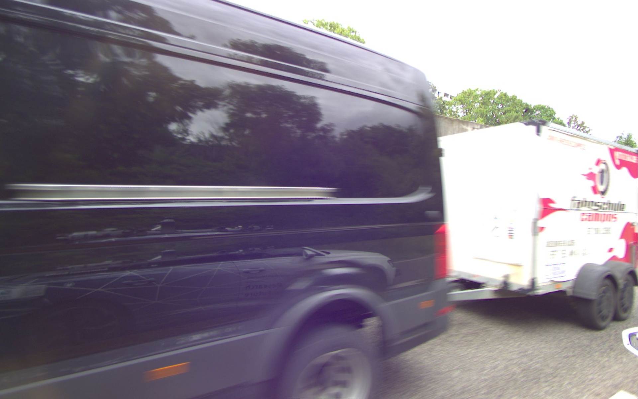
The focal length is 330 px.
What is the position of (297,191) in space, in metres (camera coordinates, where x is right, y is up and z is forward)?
(-0.14, 0.06, 1.94)

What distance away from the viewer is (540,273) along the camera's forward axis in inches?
167

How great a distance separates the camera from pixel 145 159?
1474 millimetres

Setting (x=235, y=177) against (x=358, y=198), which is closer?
(x=235, y=177)

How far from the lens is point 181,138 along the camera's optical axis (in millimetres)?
1595

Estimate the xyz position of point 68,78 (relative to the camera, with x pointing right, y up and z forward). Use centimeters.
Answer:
(-108, 50, 139)

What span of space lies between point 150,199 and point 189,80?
0.61m

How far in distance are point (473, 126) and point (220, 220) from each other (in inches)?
95.8

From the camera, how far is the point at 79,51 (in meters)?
1.43

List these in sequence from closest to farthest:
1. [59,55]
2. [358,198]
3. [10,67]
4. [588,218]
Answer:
[10,67], [59,55], [358,198], [588,218]

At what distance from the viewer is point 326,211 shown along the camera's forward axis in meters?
2.07

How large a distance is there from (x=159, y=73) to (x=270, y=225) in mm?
895

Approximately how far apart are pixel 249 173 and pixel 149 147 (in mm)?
486

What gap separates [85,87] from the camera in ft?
4.71

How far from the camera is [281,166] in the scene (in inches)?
72.0

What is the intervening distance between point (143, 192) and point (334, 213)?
99cm

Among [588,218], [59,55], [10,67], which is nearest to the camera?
[10,67]

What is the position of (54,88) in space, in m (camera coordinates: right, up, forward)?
(-1.17, 0.48, 1.43)

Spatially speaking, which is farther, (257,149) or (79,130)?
(257,149)

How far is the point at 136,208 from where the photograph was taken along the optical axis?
4.87 ft

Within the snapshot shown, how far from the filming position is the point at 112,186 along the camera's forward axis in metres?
1.45

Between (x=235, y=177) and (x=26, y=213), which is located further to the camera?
(x=235, y=177)

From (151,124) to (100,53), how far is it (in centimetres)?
38
